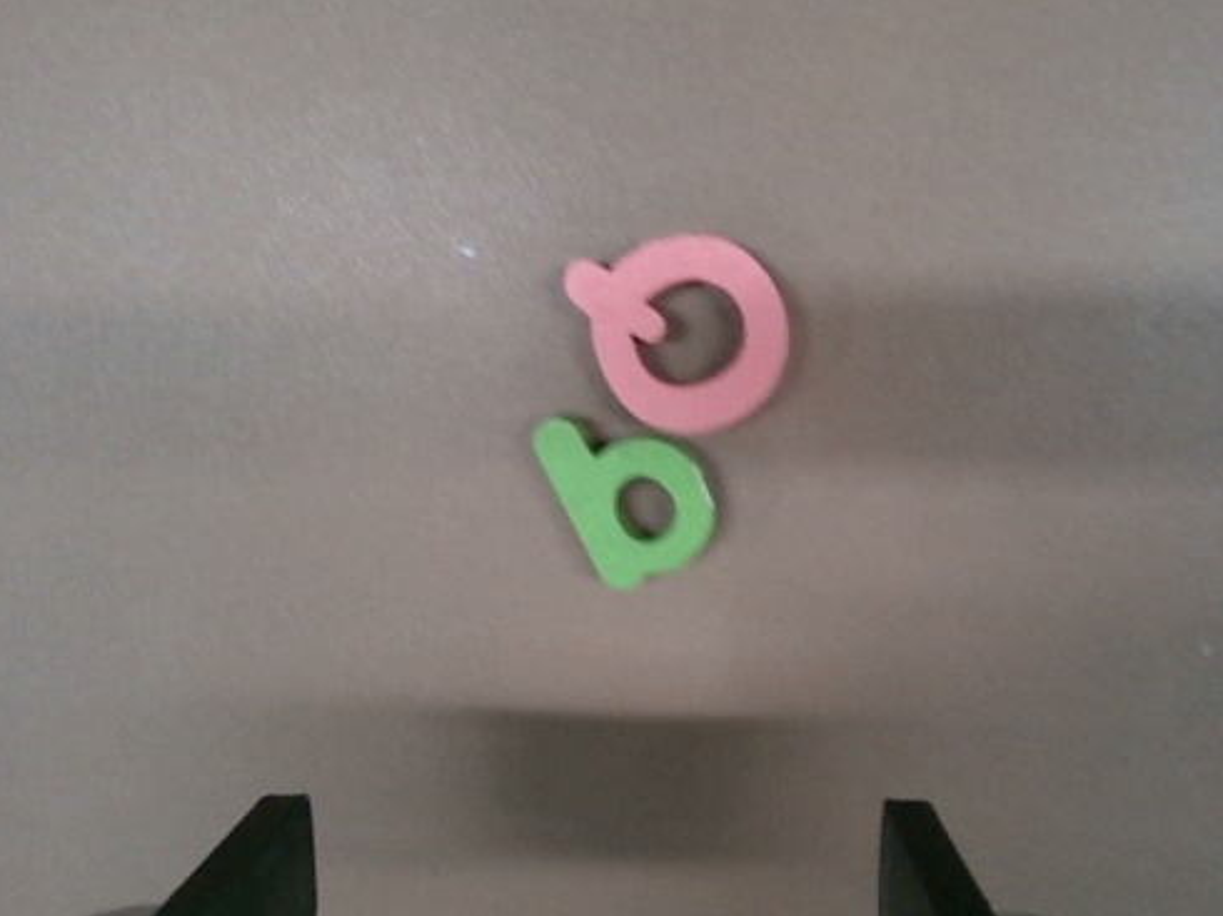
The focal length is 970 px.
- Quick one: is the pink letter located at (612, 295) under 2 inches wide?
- yep
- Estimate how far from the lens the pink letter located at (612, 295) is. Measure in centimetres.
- Approximately 16.2 centimetres.
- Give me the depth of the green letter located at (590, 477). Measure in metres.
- I'd say 0.169 metres.
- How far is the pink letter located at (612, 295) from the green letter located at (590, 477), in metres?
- Straight line: 0.031 metres.
